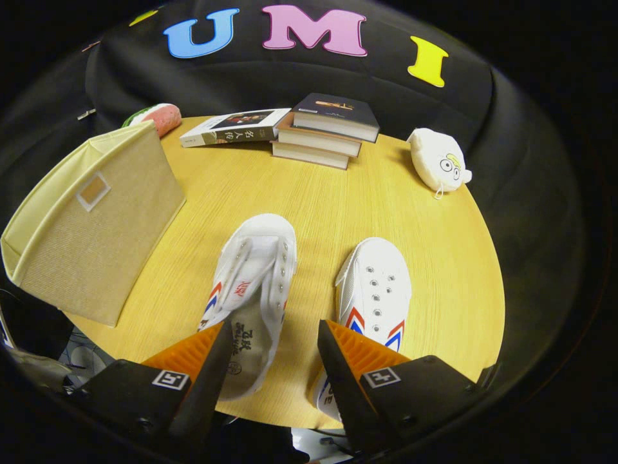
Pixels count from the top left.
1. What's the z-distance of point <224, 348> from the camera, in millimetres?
105 millimeters
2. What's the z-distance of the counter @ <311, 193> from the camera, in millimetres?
353 millimeters
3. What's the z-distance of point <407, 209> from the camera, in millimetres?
358 millimeters
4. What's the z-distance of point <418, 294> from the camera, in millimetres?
250 millimeters
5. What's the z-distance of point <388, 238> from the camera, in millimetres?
308 millimeters
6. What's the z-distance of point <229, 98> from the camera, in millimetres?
607 millimeters
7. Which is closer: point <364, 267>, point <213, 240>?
point <364, 267>
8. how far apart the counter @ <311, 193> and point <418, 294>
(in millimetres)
248 millimeters
